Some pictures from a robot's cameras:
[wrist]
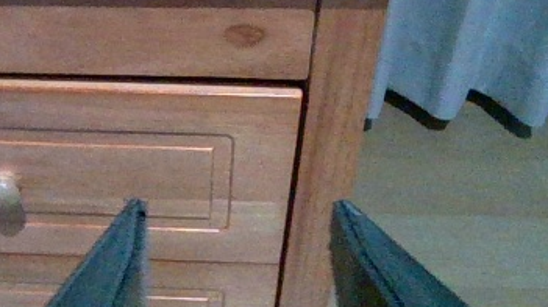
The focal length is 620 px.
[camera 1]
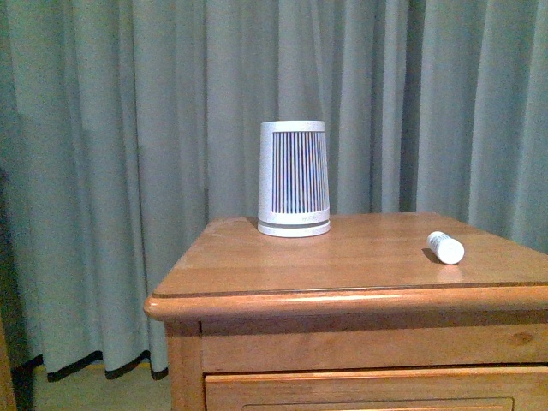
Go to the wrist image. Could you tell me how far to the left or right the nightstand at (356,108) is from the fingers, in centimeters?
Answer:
Taken left-right from the claw, the nightstand at (356,108) is located 9.4 centimetres to the right.
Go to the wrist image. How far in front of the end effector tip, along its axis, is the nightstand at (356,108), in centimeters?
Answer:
Depth-wise, along the approach, the nightstand at (356,108) lies in front of the fingers by 23.9 centimetres.
